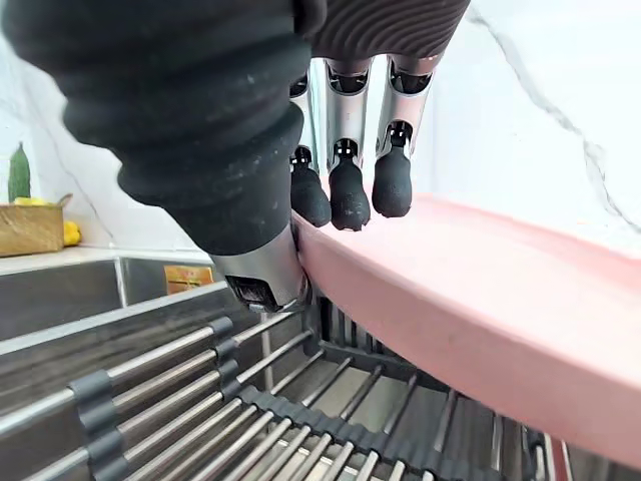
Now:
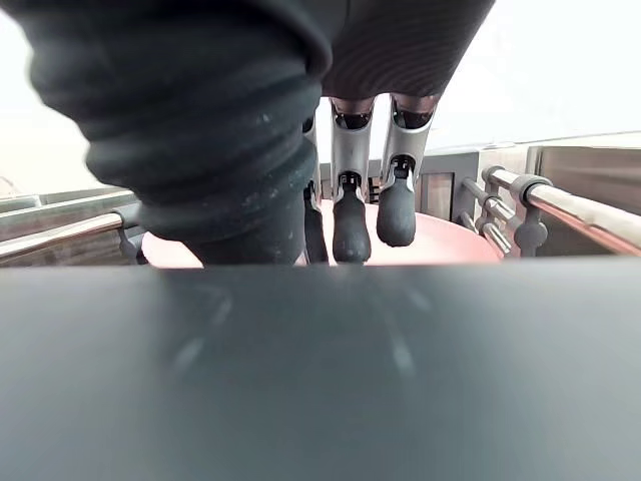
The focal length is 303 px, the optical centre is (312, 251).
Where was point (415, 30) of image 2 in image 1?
out of view
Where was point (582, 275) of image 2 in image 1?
out of view
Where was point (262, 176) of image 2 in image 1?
on the gripper
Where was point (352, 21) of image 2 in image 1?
out of view
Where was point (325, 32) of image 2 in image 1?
out of view
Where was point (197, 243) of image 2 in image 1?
on the gripper
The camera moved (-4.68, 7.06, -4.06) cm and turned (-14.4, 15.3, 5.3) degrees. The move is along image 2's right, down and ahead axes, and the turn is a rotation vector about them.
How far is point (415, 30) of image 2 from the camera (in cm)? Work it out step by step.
Same point in image 1: out of view, so can't triangulate
Depth by eye ≈ 5.8 cm
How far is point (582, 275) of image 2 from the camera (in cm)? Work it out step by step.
Same point in image 1: out of view, so can't triangulate
Depth by eye ≈ 4.4 cm
